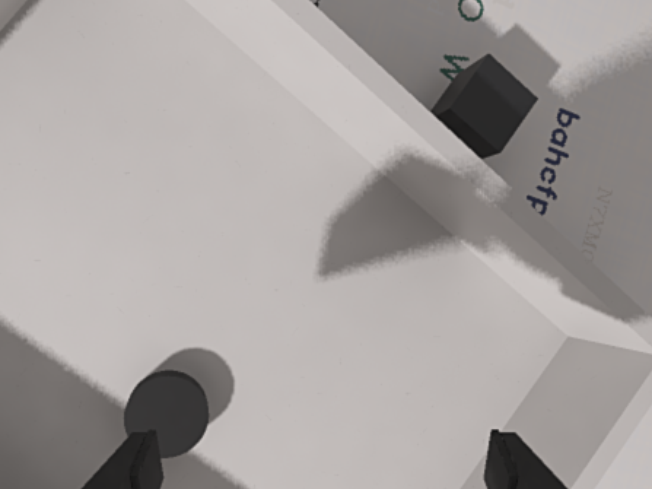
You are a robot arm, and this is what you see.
[request] Tell me: point [525, 156] or the block at pixel [484, 107], which is nearer the camera?
[reply] Should be the block at pixel [484, 107].
[request] Can you tell if the bin at pixel [212, 244] is more than 30 cm away from the camera? Reply YES or NO.
[reply] NO
[request] Please tell me the depth of the cap at pixel [168, 410] as seen from the camera.
[reply] 19 cm, roughly.
[request] depth of point [442, 89]
[reply] Around 24 cm.
[request] In the actual world, the cap at pixel [168, 410] is how far from the block at pixel [484, 107]?
[reply] My estimate is 16 cm.
[request] How far is point [2, 375] from me, looking through this camera?
[reply] Roughly 19 cm from the viewpoint.
[request] Estimate the camera's range to point [113, 32].
[reply] Close to 20 cm.
[request] Estimate the distance that separates point [2, 375] and point [113, 32].
[reply] 12 cm
